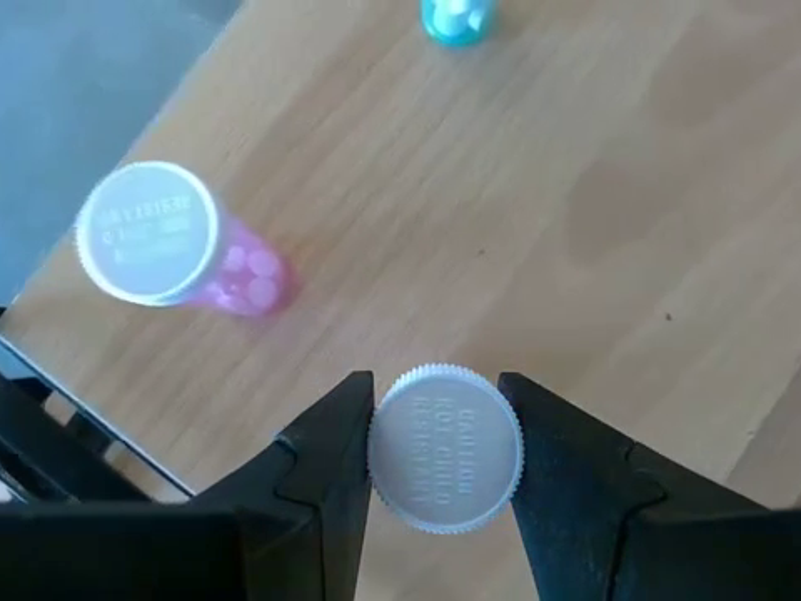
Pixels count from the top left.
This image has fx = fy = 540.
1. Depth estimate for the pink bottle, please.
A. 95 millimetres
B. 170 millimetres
A
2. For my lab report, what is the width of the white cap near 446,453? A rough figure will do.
26 millimetres
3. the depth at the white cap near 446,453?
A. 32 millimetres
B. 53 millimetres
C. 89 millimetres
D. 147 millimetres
C
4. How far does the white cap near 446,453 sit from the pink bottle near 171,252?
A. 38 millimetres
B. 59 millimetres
B
